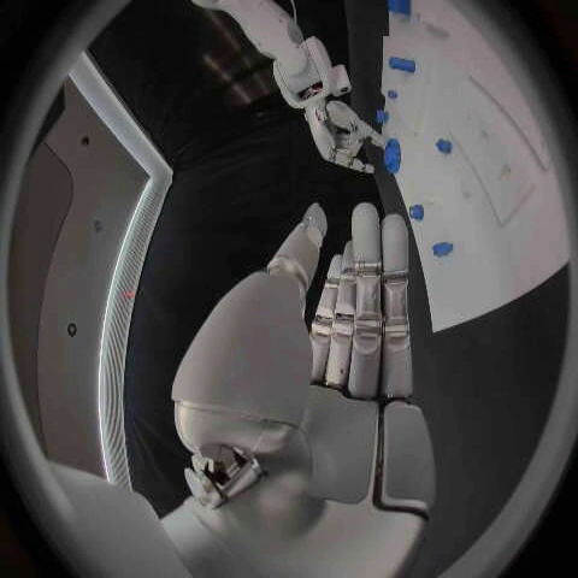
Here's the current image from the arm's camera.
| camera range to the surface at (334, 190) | 89 cm |
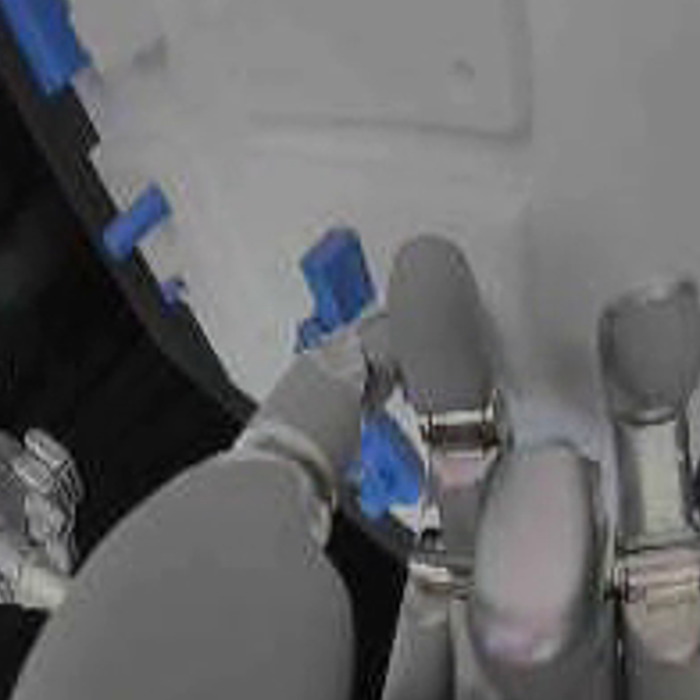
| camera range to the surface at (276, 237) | 21 cm |
